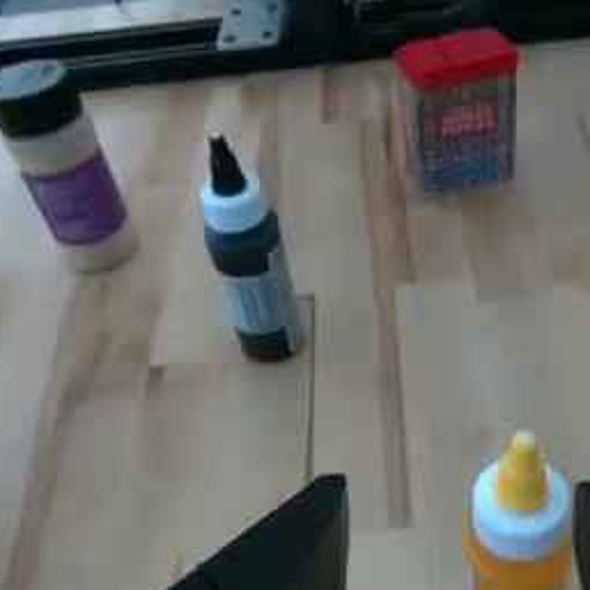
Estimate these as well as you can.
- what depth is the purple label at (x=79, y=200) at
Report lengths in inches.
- Approx. 16.2 inches.
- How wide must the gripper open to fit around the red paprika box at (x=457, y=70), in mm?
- Approx. 69 millimetres.
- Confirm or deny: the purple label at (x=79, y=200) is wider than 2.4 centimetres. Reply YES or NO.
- YES.
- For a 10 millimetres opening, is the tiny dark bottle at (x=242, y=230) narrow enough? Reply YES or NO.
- NO.
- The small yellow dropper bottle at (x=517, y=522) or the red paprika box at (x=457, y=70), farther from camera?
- The red paprika box.
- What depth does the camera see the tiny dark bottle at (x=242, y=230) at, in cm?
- Approx. 32.6 centimetres.
